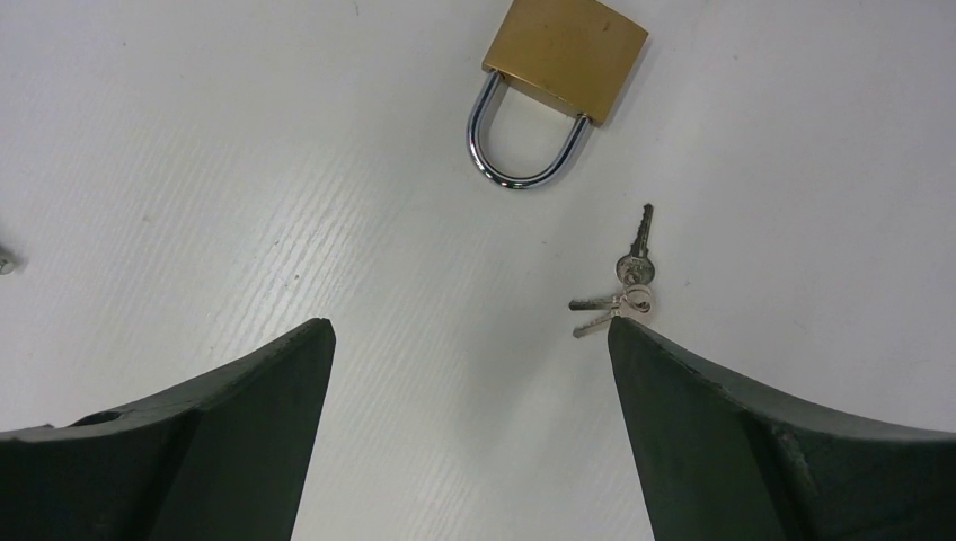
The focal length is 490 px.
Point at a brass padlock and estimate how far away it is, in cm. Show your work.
Position in the image: (566, 47)
Endpoints: (483, 61), (605, 120)
Apparent size = √((605 − 483)² + (120 − 61)²) = 136 px
True size ≈ 6.6 cm
Distance = focal length × true size ÷ apparent size = 490 × 6.6 ÷ 136 = 23.8 cm
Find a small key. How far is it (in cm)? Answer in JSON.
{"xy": [635, 267], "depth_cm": 24.9}
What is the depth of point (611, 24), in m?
0.233
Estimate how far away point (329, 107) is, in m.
0.250
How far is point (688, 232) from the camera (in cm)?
25.0
